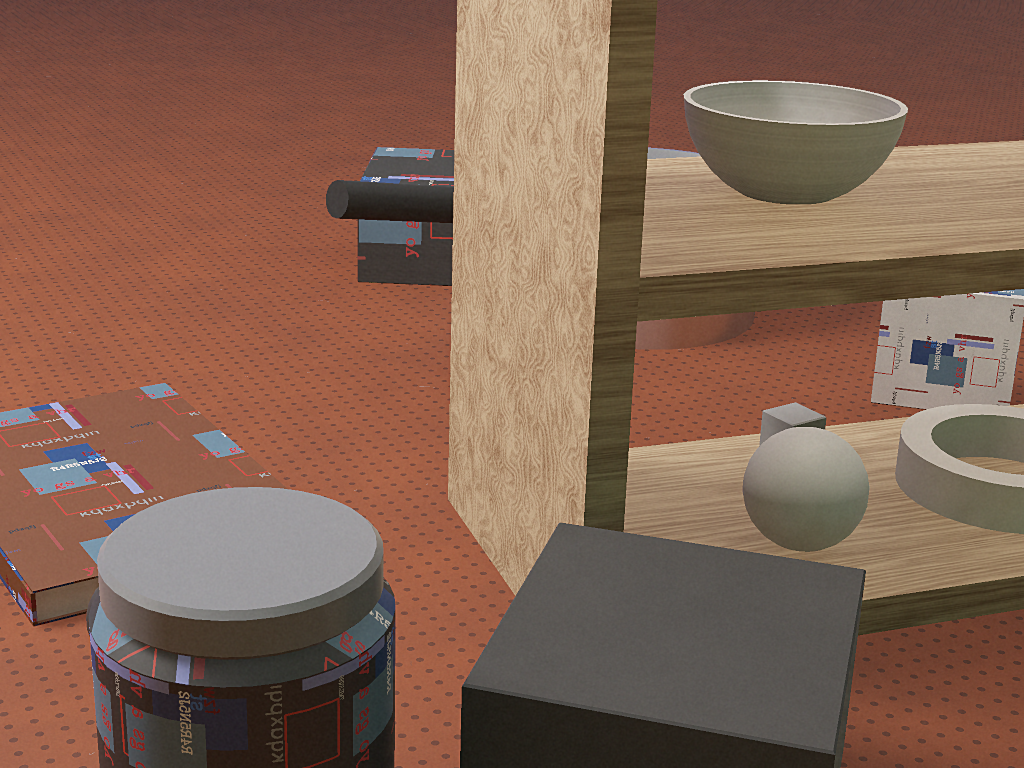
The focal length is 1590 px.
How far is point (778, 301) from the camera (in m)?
0.617
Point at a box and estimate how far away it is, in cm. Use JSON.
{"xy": [948, 350], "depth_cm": 92.5}
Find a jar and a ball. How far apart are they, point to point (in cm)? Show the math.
Jar: at (244, 635), depth ≈ 41.8 cm
Ball: at (805, 489), depth ≈ 69.4 cm
Offset in the image plane ≈ 20.0 cm
Depth offset = 69.4 − 41.8 = 27.6 cm
Total distance = √(offset in the image plane² + depth offset²) = √(20.0² + 27.6²) = 34.1 cm
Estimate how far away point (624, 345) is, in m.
0.600
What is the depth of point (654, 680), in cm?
50.4
